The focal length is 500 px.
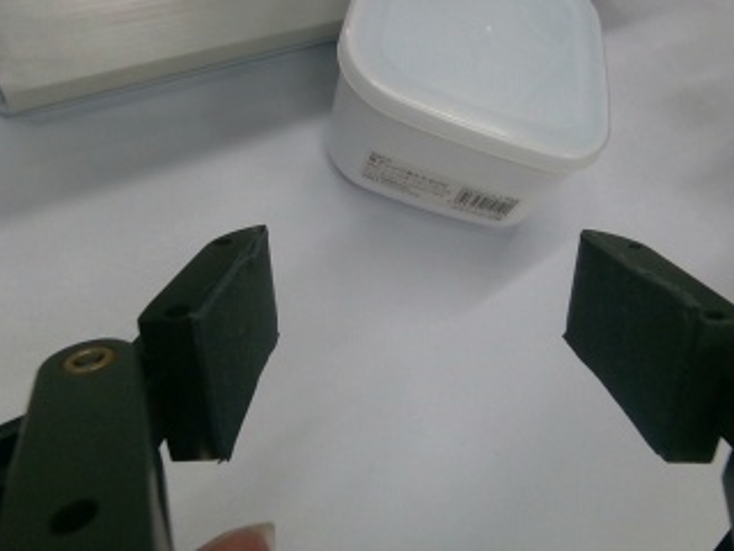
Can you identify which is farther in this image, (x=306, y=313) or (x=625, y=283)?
(x=306, y=313)

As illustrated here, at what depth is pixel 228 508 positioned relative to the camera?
16.1cm

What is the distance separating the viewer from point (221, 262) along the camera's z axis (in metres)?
0.091

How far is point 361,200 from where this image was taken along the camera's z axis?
229 millimetres

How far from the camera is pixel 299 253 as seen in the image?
0.209m

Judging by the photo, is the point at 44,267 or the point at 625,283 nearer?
the point at 625,283

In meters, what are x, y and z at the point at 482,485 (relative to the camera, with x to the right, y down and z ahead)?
(0.044, 0.079, 0.184)

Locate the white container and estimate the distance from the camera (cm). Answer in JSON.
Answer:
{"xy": [471, 97], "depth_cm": 18.3}

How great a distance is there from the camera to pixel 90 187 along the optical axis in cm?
20.0

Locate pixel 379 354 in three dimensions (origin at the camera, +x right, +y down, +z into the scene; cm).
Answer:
(0.5, 3.1, 19.8)

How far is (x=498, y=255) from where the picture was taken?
0.235 metres

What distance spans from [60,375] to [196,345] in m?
0.018

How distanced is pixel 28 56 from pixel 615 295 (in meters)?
0.230

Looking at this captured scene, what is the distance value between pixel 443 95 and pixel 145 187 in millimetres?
124

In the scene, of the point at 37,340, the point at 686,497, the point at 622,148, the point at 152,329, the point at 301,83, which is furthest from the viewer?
the point at 622,148

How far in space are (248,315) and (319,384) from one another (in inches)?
3.83

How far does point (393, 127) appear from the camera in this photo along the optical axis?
0.186 meters

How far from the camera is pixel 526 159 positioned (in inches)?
7.21
